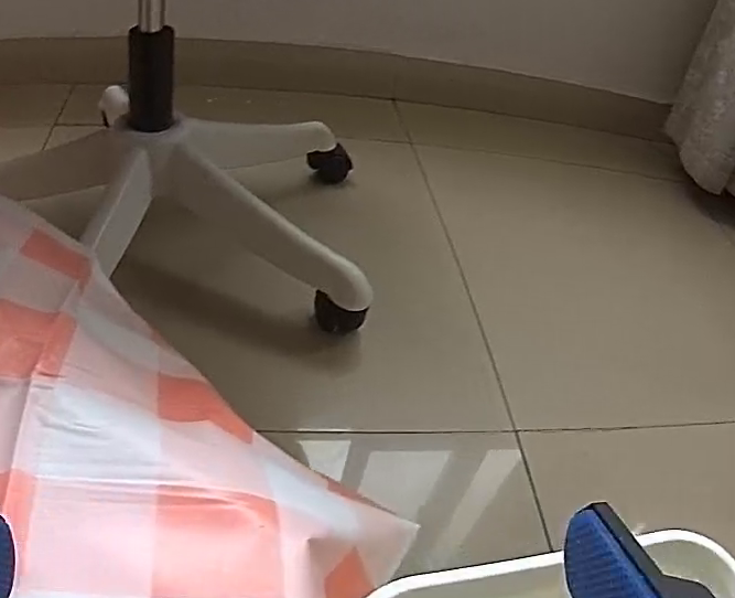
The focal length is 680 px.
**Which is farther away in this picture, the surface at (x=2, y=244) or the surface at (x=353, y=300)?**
The surface at (x=353, y=300) lies farther out.

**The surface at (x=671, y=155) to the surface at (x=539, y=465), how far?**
Roughly 94.6 cm.

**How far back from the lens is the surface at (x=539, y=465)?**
Approximately 67.8 cm.

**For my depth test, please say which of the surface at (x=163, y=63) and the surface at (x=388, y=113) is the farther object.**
That's the surface at (x=388, y=113).

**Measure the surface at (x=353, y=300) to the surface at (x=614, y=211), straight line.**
Just about 60.5 cm.

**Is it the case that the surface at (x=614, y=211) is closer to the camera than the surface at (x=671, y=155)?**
yep

